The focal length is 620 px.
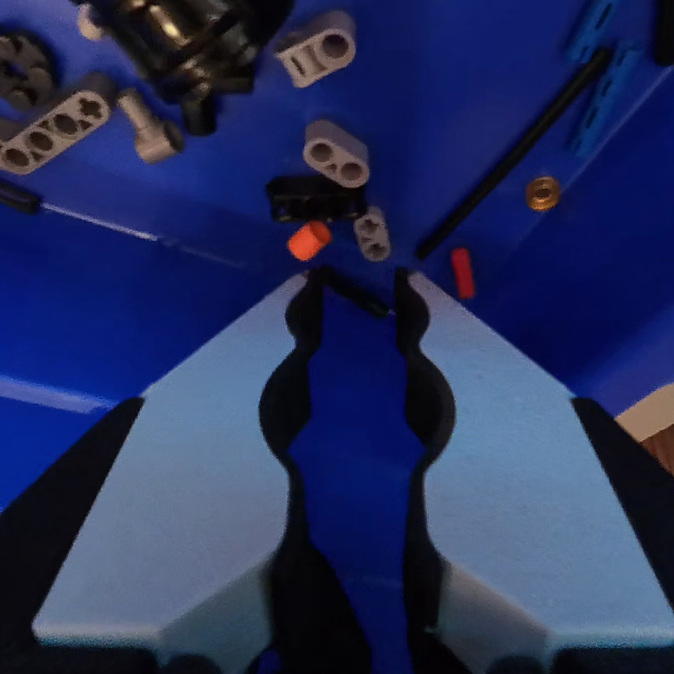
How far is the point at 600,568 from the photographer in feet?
0.223

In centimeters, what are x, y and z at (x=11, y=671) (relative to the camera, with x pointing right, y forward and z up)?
(-3.1, 6.1, -3.3)

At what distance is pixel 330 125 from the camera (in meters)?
0.135

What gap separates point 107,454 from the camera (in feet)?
0.280

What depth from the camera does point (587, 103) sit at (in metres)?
0.128

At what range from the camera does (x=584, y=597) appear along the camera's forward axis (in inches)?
2.56

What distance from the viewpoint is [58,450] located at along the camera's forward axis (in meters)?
0.130

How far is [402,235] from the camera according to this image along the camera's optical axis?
0.162 meters

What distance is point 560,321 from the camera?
0.135 metres

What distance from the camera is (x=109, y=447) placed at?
87mm

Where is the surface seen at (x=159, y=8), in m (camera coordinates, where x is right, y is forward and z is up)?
(-0.026, 0.093, 0.048)
